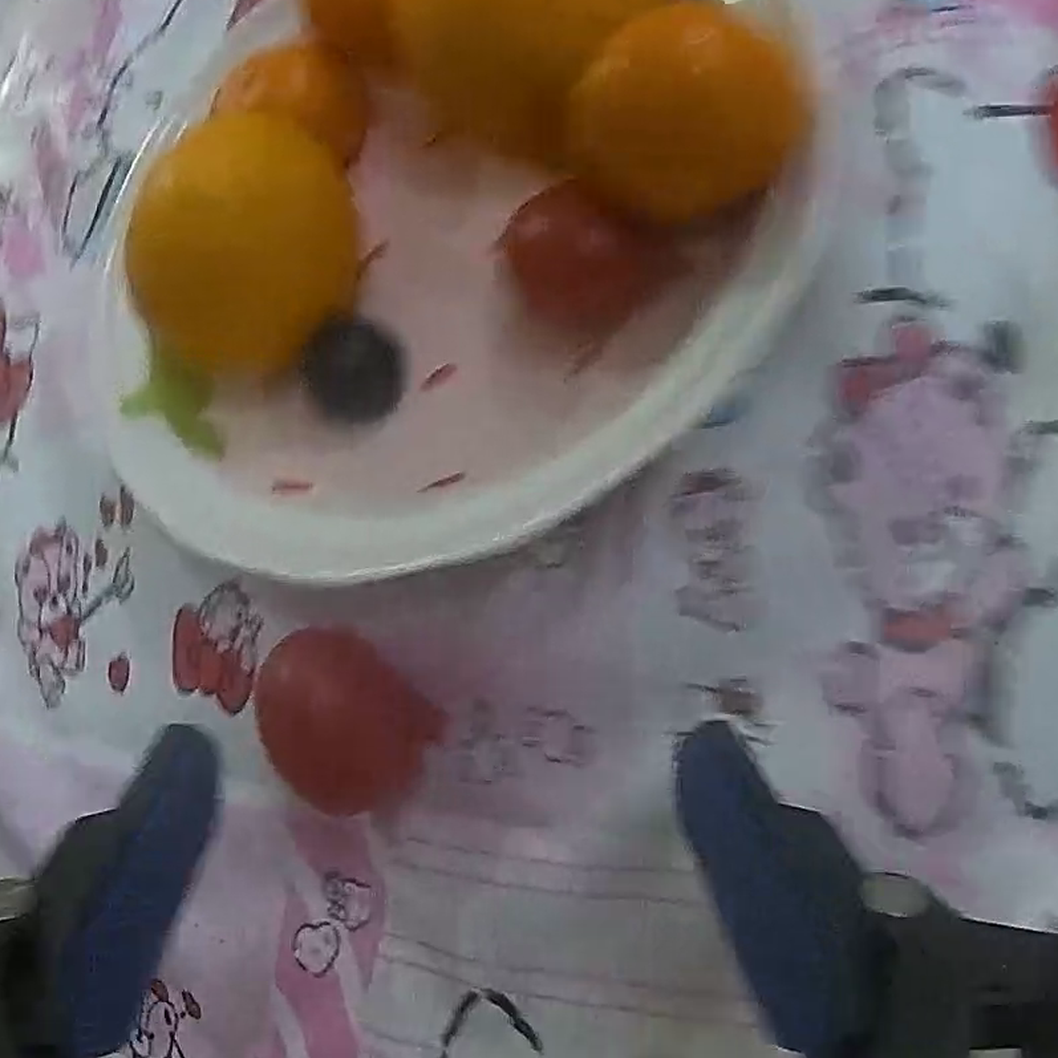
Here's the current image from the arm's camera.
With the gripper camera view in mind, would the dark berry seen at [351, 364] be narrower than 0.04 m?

Yes.

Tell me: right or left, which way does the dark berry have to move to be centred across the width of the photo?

Right.

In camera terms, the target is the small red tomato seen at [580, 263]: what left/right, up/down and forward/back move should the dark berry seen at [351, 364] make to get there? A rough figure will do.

0.05 m right, then 0.01 m up, then 0.03 m back.

